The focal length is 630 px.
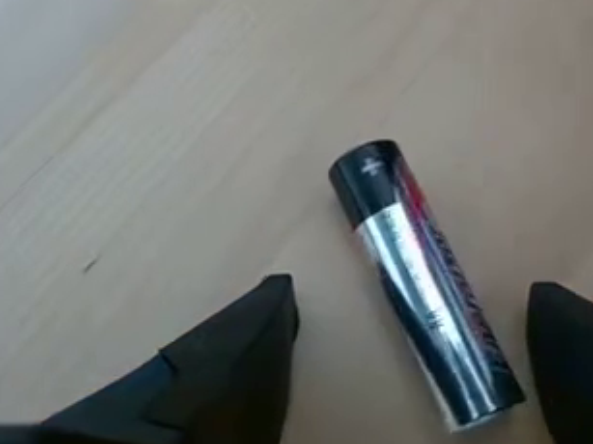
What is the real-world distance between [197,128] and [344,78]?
2.9 cm

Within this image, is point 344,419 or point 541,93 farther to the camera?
point 541,93

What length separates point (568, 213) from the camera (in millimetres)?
108

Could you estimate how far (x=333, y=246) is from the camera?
105 mm

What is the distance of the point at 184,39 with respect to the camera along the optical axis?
0.408 feet

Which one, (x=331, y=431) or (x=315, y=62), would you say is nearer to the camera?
(x=331, y=431)

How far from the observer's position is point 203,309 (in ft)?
0.34

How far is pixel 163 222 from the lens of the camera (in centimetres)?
10.9

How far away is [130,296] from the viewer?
10.4 centimetres

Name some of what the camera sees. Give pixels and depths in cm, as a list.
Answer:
- dark cap [369, 182]: 9.7 cm

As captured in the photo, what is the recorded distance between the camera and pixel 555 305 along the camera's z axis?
0.297 ft

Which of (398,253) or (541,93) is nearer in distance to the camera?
(398,253)

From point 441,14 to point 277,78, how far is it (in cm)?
3.6

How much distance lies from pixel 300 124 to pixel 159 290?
0.129 feet

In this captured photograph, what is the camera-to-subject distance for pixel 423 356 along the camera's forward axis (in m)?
0.09

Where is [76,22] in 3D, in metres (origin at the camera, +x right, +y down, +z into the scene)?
(-0.044, -0.040, 0.127)

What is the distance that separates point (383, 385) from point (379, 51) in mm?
64

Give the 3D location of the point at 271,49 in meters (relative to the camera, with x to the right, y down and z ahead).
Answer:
(-0.005, -0.034, 0.122)
